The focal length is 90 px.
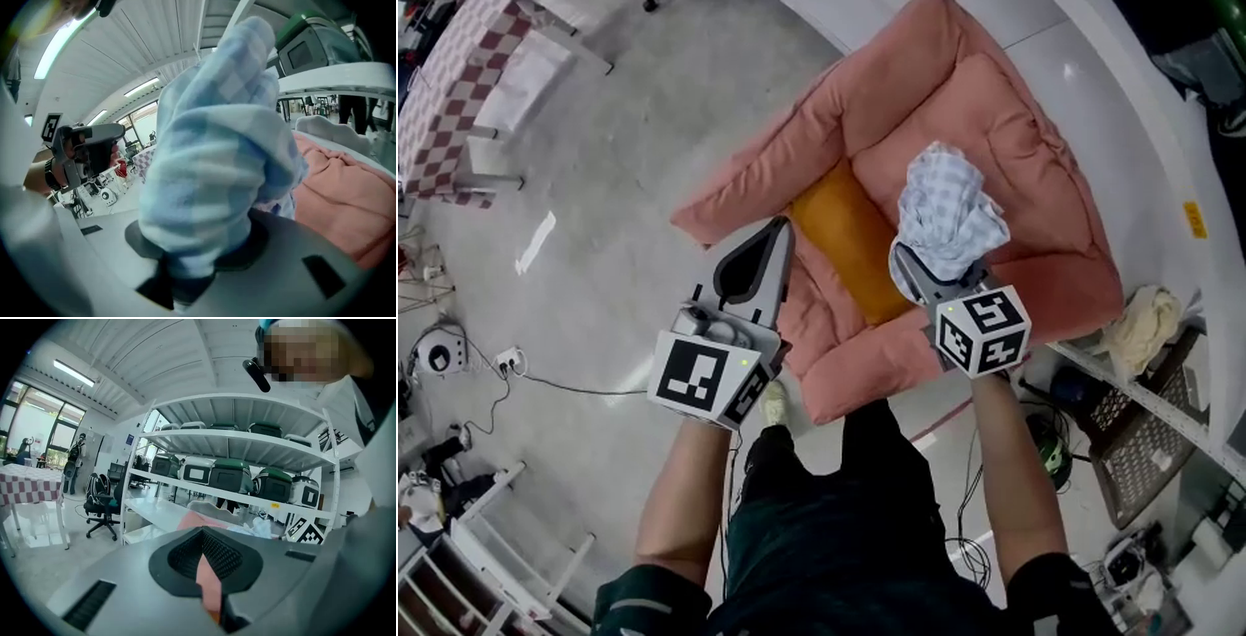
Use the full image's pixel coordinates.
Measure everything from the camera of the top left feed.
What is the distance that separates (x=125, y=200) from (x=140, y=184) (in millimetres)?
530

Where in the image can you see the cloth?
(211, 154)

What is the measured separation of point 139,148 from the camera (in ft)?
14.409

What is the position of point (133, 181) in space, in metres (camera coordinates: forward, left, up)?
(2.229, 1.793, -0.717)

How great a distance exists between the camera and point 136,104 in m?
3.479

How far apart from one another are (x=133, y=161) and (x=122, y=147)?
3.668 m

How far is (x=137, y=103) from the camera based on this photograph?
3.467m

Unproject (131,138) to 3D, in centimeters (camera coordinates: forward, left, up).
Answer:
(416.5, 343.0, 87.2)

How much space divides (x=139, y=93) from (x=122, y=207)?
4.002 meters

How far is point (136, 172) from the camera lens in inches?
110.54

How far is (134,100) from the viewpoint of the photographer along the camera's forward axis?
3.403m

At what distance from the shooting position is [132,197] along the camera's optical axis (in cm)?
157.8

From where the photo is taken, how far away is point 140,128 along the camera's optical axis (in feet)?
13.226

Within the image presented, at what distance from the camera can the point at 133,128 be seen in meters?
3.991
